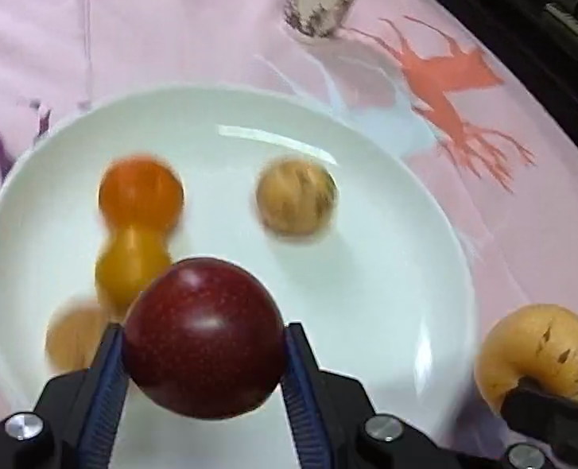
* **the dark red plum at column 207, row 339 distance to camera:** 100 mm.
* **the white plate at column 433, row 279 distance to camera:** 274 mm.
* **pixel column 383, row 167 distance to camera:** 305 mm.
* **pixel column 291, row 210 distance to camera:** 261 mm.
